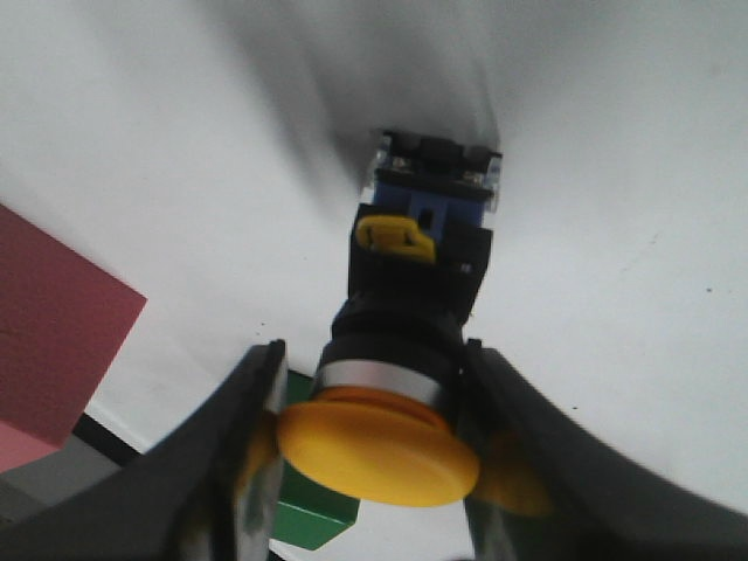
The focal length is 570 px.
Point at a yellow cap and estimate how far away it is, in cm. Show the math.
Pixel: (372, 444)
Edges: (278, 427), (478, 465)
Size in the image = sqrt((478 - 278)^2 + (465 - 427)^2) = 204 px
Real size: about 3.4 cm
Depth = focal length * real size / size in the image = 570 * 3.4 / 204 = 9.5 cm
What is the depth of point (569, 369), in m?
0.194
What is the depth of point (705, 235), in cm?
14.1
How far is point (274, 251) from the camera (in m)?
0.179
